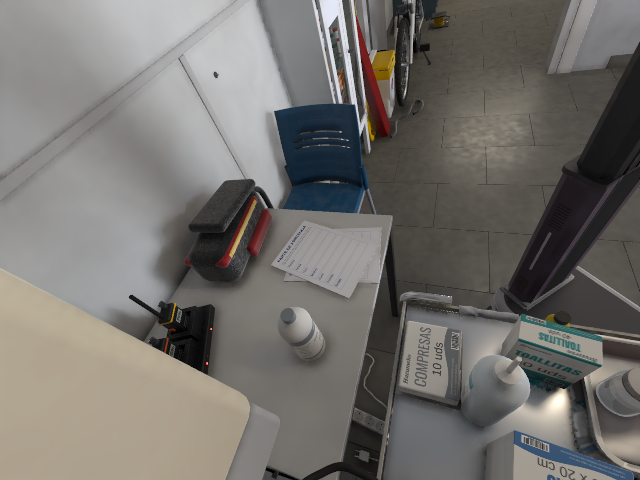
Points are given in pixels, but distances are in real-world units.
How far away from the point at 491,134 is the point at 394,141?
2.371 feet

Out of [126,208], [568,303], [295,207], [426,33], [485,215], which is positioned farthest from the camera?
[426,33]

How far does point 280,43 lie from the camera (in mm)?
1440

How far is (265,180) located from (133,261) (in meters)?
0.777

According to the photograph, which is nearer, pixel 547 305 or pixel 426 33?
pixel 547 305

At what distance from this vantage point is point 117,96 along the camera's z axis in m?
0.794

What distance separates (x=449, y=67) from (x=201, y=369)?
11.523ft

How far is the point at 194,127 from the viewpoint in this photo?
1.054 meters

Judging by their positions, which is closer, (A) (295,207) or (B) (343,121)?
(B) (343,121)

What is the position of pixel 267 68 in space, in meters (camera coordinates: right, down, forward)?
(-0.255, -0.834, 1.438)

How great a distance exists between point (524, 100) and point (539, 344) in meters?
2.686

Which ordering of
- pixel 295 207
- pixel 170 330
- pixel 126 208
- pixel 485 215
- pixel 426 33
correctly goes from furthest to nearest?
pixel 426 33 > pixel 485 215 > pixel 295 207 > pixel 126 208 > pixel 170 330

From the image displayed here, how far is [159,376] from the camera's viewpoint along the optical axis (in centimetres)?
8.3

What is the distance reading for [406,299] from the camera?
72.2 centimetres

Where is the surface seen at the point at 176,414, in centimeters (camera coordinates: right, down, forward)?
(-4.4, 5.3, 9.0)

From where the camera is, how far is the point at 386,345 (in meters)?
1.481

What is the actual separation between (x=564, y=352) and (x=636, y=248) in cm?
157.6

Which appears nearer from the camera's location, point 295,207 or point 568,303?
point 568,303

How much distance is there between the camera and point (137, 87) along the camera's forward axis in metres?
0.842

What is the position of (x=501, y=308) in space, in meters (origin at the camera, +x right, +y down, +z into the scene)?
(0.754, 0.285, 1.230)

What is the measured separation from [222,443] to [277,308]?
0.789m

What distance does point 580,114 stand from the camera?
2.169m

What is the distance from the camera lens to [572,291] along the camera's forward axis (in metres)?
1.198
